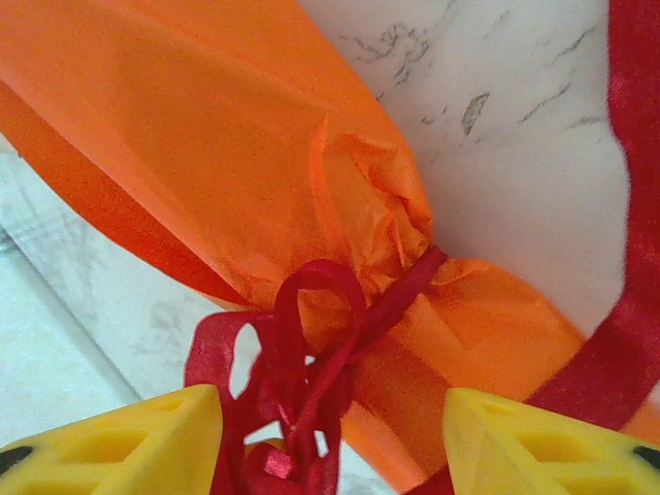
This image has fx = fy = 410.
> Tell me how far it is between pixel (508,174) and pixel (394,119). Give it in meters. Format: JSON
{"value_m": 0.046}
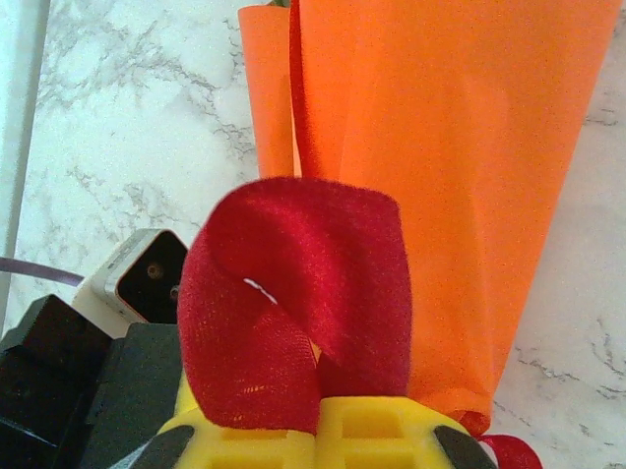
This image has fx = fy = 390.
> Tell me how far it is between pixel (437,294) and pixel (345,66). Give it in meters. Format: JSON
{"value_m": 0.079}
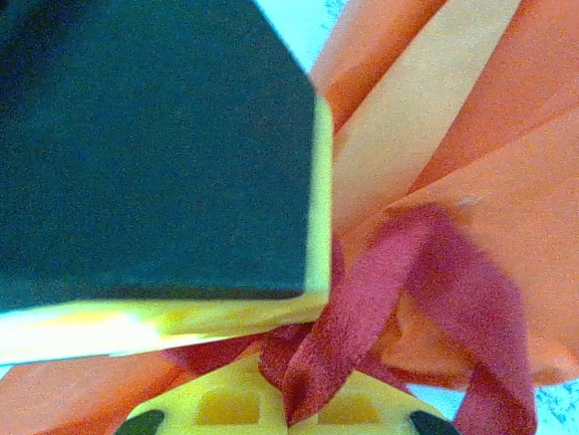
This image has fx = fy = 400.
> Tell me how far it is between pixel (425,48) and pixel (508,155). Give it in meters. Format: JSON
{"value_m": 0.045}
